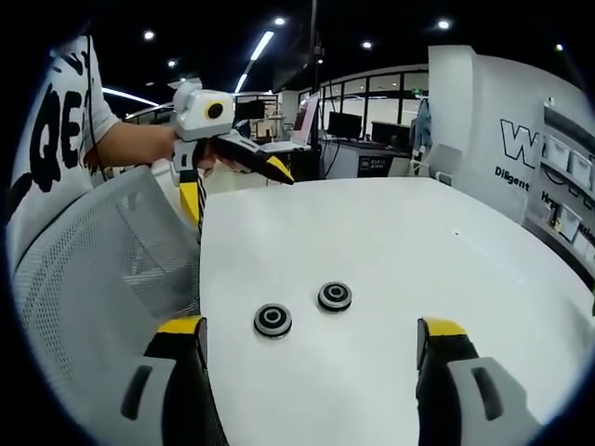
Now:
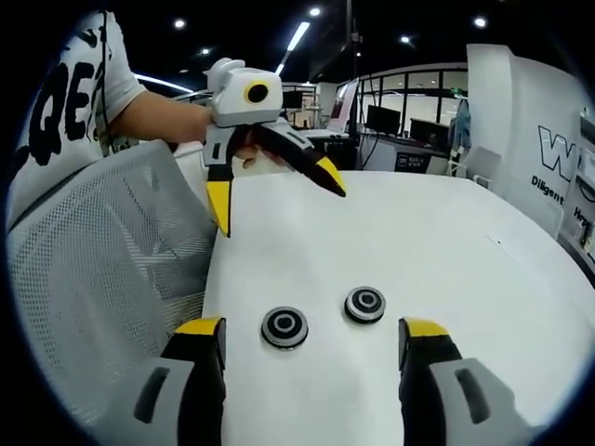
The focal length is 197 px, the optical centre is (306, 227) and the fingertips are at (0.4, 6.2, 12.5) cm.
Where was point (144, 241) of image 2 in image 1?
[138, 260]
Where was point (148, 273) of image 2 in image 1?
[142, 288]
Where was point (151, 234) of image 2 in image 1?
[143, 253]
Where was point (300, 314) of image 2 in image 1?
[284, 308]
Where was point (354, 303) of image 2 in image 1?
[325, 295]
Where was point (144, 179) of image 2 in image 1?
[133, 203]
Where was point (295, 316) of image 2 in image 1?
[280, 310]
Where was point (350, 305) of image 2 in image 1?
[323, 297]
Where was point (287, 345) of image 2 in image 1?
[276, 333]
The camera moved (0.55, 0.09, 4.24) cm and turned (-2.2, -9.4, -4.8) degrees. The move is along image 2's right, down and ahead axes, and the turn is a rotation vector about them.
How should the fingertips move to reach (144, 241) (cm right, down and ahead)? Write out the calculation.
Match in image 1: (138, 260)
Lens distortion: too large to triangulate
Estimated depth ≈ 16.4 cm
Right of the camera ≈ -18.0 cm
Down from the camera ≈ 1.5 cm
From the fingertips = (right, down, depth) - fingertips = (-18.0, 1.5, 16.4) - (0.4, 6.2, 12.5) = (-18.4, -4.7, 3.9) cm
Between the fingers? no
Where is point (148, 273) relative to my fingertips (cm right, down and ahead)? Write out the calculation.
Match in image 1: (142, 288)
Lens distortion: too large to triangulate
Estimated depth ≈ 15.7 cm
Right of the camera ≈ -17.0 cm
Down from the camera ≈ 4.9 cm
From the fingertips = (right, down, depth) - fingertips = (-17.0, 4.9, 15.7) - (0.4, 6.2, 12.5) = (-17.4, -1.3, 3.2) cm
Between the fingers? no
